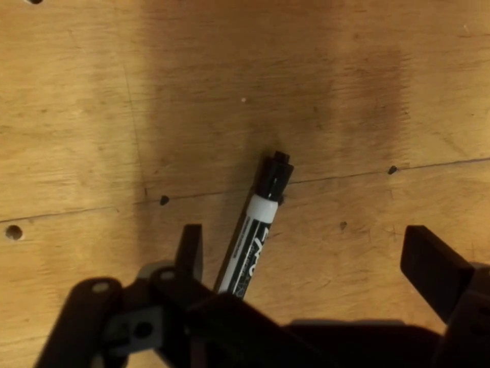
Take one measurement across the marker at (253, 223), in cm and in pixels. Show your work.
Actual span ~ 1.9 cm
Opposite edges: (239, 218), (269, 230)
Apparent span = sqrt((269 - 239)**2 + (230 - 218)**2) = 32 px
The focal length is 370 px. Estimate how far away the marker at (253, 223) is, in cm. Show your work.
Depth = focal length * actual span / apparent span = 370 * 1.9 / 32 = 22.0 cm
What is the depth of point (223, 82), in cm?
21.8
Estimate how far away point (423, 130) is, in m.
0.24
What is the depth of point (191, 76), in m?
0.21
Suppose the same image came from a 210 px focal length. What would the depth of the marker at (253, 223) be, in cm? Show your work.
Depth = focal length * actual span / apparent span = 210 * 1.9 / 32 = 12.5 cm
